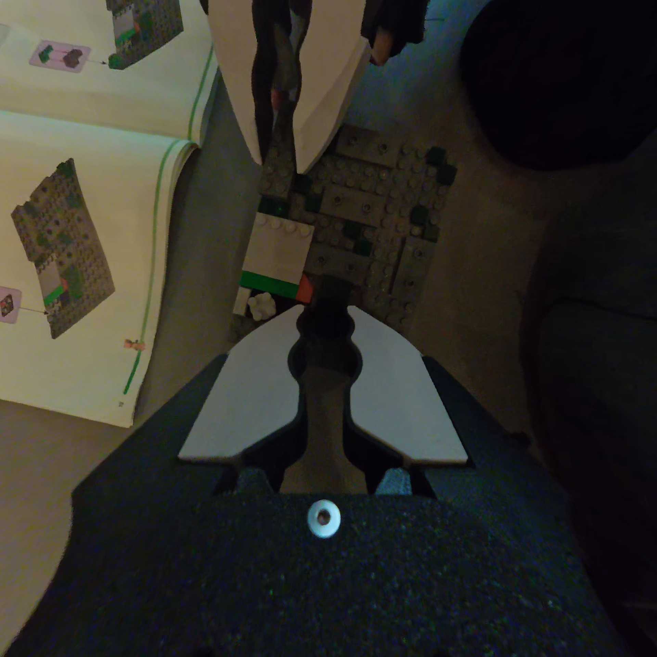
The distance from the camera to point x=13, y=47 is 19.9 centimetres.
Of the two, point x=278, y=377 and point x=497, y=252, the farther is point x=497, y=252.
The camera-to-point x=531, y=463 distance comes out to 6.3 centimetres.
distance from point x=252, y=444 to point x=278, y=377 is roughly 2.4 centimetres
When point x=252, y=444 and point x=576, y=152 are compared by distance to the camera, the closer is point x=252, y=444.
